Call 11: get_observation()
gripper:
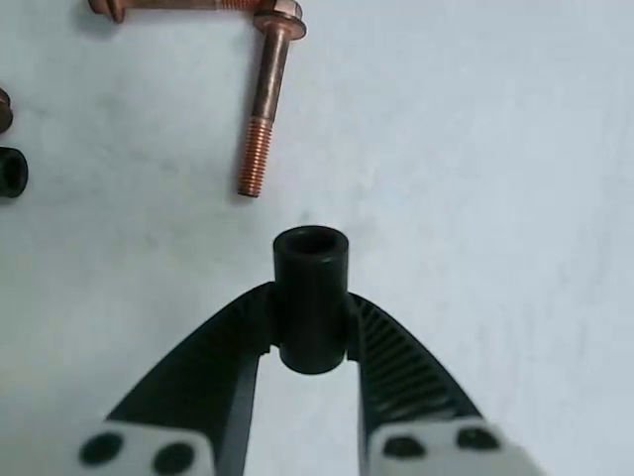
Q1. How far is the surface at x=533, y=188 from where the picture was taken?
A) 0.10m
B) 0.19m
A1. B

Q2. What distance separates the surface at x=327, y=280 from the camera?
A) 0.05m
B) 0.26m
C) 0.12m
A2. C

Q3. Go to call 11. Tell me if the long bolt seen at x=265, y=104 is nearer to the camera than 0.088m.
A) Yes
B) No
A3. B

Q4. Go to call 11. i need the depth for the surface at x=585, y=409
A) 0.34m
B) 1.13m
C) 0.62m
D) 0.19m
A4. D

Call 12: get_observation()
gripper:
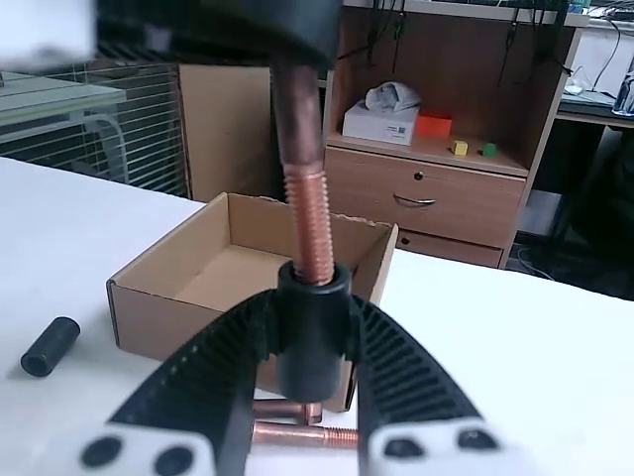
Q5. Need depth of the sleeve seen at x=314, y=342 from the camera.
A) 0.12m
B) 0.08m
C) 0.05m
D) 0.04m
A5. A

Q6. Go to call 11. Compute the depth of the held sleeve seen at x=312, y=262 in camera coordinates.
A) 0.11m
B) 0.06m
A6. A

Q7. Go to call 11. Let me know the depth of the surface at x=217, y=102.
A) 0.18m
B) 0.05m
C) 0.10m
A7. A

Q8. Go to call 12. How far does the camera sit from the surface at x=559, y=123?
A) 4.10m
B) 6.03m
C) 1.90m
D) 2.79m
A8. C

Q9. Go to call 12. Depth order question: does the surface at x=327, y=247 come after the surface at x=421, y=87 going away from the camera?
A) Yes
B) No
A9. B

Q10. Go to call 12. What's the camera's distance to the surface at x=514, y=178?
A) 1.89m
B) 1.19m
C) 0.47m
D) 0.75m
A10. B

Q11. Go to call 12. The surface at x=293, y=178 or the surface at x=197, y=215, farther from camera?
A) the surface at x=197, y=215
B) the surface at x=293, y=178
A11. A

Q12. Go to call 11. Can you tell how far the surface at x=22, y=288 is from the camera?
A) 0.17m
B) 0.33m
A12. A

